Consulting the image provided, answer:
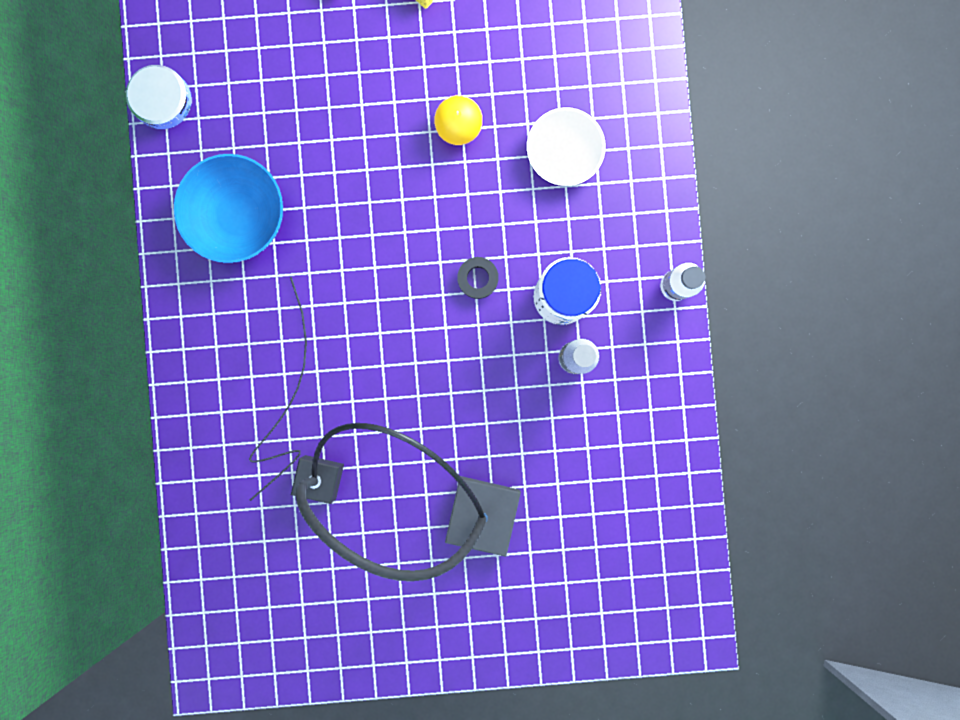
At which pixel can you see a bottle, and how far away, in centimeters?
[683,282], 120.1 centimeters

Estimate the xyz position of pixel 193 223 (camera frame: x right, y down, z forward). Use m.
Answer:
(-0.411, -0.196, 1.289)

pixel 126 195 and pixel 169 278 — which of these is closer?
pixel 169 278

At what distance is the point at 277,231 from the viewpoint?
1.262 m

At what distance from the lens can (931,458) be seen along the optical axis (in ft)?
6.710

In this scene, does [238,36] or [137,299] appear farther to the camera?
[137,299]

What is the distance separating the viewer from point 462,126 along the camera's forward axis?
4.110ft

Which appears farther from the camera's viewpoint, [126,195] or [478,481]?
[126,195]

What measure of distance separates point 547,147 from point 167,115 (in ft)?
1.786

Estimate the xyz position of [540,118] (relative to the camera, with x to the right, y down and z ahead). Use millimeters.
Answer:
(86, -344, 1280)

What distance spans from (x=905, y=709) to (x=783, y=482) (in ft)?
1.690

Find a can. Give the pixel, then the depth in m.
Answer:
(158, 97), 1.278 m

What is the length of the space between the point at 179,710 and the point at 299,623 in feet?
0.700

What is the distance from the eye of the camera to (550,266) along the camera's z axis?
1.182 metres

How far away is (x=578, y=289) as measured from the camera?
1.163 metres

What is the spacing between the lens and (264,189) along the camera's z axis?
1296 millimetres

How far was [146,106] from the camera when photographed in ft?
4.192

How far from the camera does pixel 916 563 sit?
2.041 metres

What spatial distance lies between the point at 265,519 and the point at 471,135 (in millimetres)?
625
